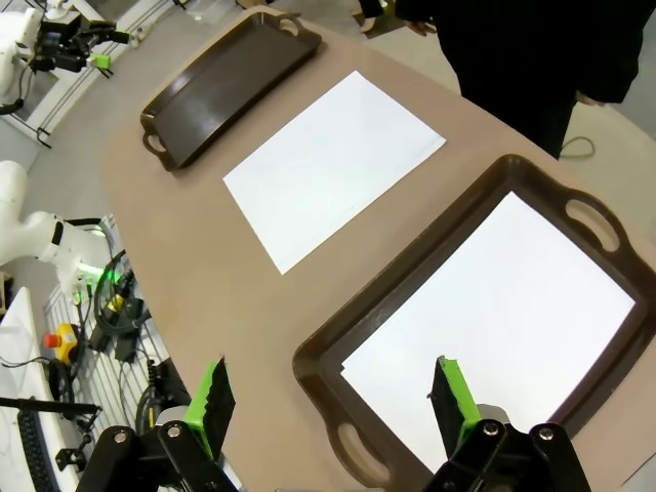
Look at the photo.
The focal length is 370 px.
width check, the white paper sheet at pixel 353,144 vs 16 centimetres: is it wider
Yes

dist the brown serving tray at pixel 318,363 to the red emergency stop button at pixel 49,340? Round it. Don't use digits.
Seventy-six centimetres

